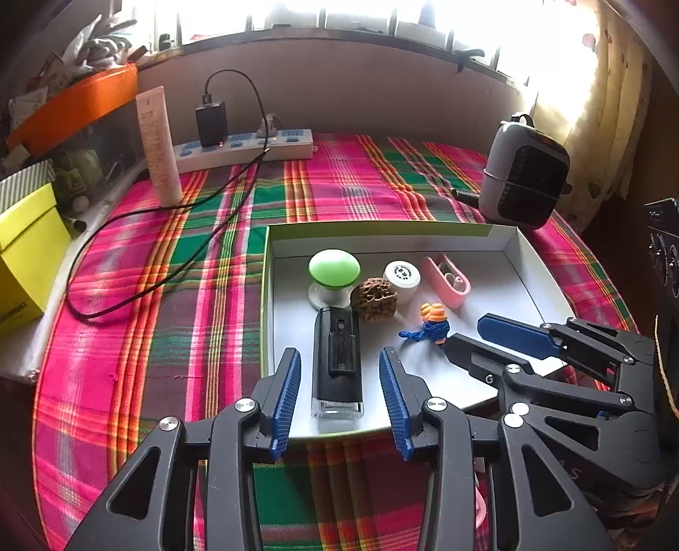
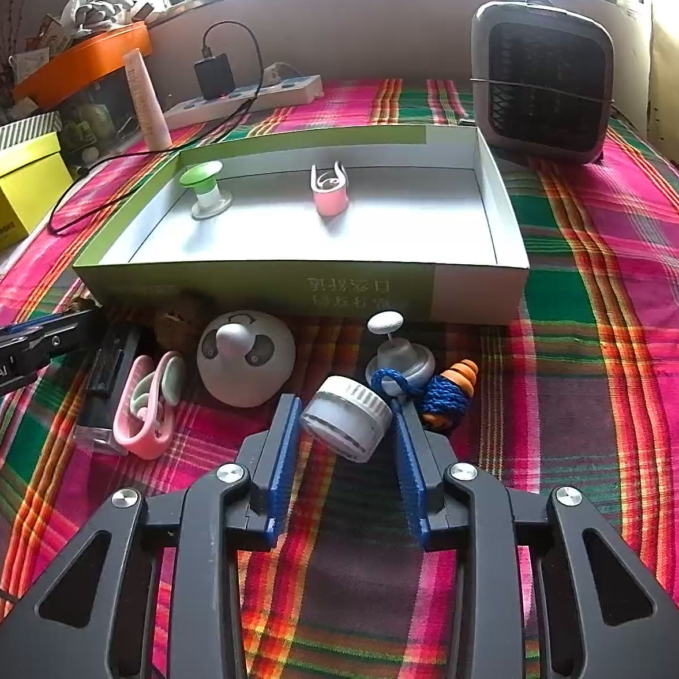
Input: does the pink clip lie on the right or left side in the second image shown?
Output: left
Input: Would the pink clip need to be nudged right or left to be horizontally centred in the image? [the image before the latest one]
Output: left
